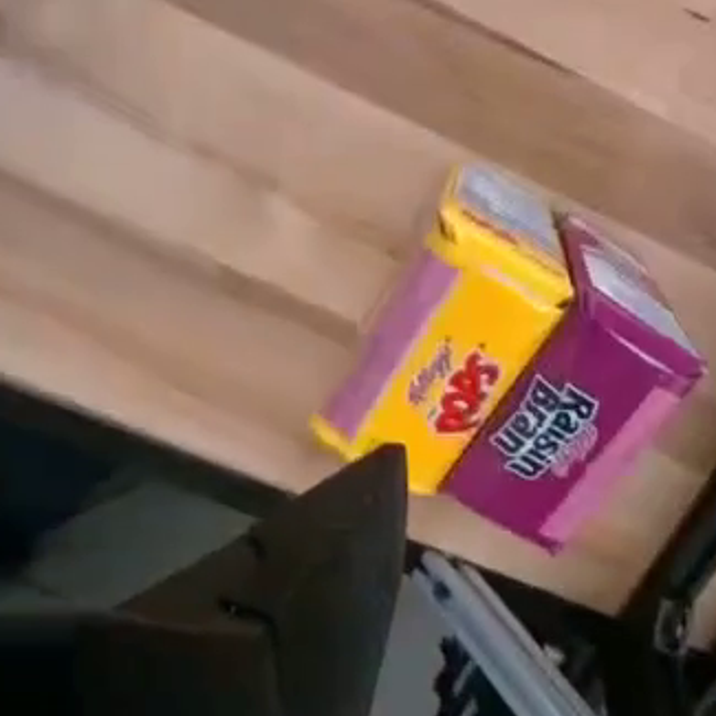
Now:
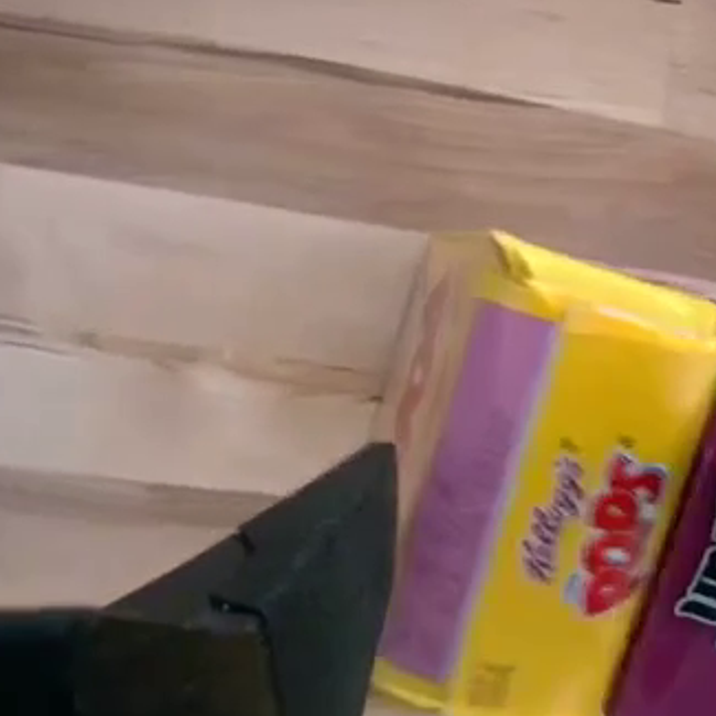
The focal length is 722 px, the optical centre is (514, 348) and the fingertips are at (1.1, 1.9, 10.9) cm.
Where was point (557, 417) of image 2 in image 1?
[446, 321]
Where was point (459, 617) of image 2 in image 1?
[367, 409]
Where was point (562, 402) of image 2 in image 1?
[451, 314]
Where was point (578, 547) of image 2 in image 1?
[440, 394]
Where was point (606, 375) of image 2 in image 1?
[481, 308]
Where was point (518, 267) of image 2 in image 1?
[449, 232]
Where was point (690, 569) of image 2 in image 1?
[502, 421]
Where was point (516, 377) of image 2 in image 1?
[431, 292]
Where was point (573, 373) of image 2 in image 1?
[461, 301]
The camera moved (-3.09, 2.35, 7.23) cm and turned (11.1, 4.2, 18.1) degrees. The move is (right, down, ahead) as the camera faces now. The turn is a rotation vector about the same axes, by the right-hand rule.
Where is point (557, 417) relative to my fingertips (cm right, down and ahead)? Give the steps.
Same point in image 1: (446, 321)
Lens distortion: small
With the camera's turn undone = (446, 321) rotated by (-11.1, -4.2, -18.1) degrees = (409, 492)
Parallax in x = 409 − 557 = -148 px
Pixels from centre = 409 − 514 = -105 px
Depth = (focal length × move right − pixels from centre × move ahead) / parallax = (722 × (-3.09) − (-105) × 7.23) / (-148) = (-2230.98 − (-759.15)) / (-148) = -1471.83 / (-148) = 9.9 cm
Right of the camera = (x − centre x) × depth / focal length = (557 − 514) × 9.9 / 722 = 0.6 cm
Down from the camera = (y − centre y) × depth / focal length = (417 − 348) × 9.9 / 722 = 0.9 cm
From the fingertips = (right, down, depth) − fingertips = (0.6, 0.9, 9.9) − (1.1, 1.9, 10.9) = (-0.5, -1.0, -1.0) cm
Between the fingers? maybe
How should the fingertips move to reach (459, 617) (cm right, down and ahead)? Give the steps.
Same point in image 1: (367, 409)
Lens distortion: small
With the camera's turn undone = (367, 409) rotated by (-11.1, -4.2, -18.1) degrees = (355, 609)
Parallax in x = 355 − 459 = -104 px
Pixels from centre = 355 − 514 = -159 px
Depth = (focal length × move right − pixels from centre × move ahead) / parallax = (722 × (-3.09) − (-159) × 7.23) / (-104) = (-2230.98 − (-1149.57)) / (-104) = -1081.41 / (-104) = 10.4 cm
Right of the camera = (x − centre x) × depth / focal length = (459 − 514) × 10.4 / 722 = -0.8 cm
Down from the camera = (y − centre y) × depth / focal length = (617 − 348) × 10.4 / 722 = 3.9 cm
From the fingertips = (right, down, depth) − fingertips = (-0.8, 3.9, 10.4) − (1.1, 1.9, 10.9) = (-1.9, 2.0, -0.5) cm
Between the fingers? maybe
